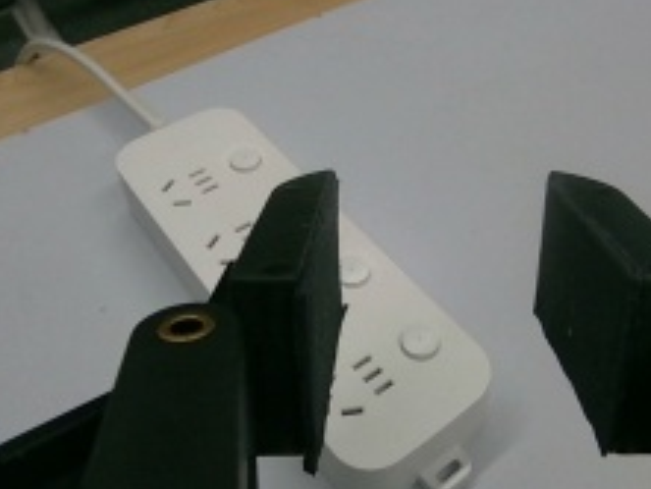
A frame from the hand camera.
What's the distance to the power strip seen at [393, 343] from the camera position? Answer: approximately 0.239 meters
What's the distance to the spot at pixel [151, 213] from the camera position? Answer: approximately 0.290 meters
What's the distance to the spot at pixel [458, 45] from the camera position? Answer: approximately 0.423 meters
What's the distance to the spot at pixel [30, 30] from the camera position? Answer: approximately 1.668 meters
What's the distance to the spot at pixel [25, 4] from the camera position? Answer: approximately 1.618 meters
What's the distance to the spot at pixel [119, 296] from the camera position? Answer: approximately 0.301 meters
